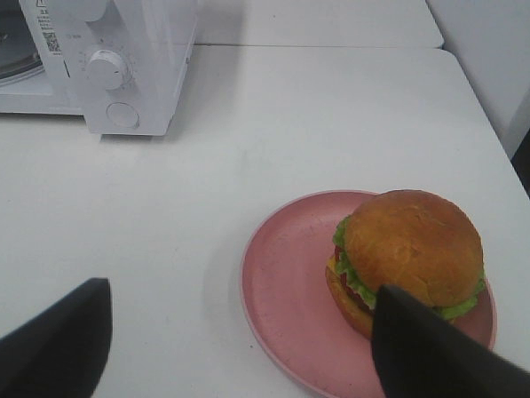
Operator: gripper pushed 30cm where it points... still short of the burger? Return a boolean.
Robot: False
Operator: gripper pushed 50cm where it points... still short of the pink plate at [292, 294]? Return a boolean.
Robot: False
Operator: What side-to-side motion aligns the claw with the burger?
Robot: 10.8cm to the right.
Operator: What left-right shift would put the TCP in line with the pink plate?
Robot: 3.8cm to the right.
